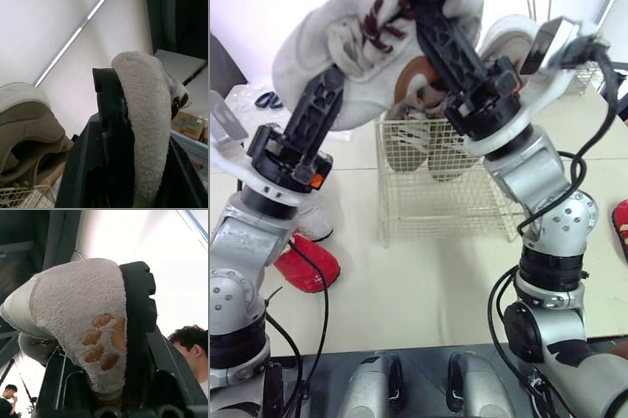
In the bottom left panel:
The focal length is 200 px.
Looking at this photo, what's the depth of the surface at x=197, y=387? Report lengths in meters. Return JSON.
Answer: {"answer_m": 0.061}
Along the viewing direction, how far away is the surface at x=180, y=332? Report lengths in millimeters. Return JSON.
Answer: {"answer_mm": 941}
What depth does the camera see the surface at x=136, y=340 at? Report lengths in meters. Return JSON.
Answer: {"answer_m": 0.067}
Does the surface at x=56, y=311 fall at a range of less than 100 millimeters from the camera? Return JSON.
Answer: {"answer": true}
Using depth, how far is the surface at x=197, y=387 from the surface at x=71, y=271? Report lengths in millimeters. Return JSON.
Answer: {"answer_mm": 56}
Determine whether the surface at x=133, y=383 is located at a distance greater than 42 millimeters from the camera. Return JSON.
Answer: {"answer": true}
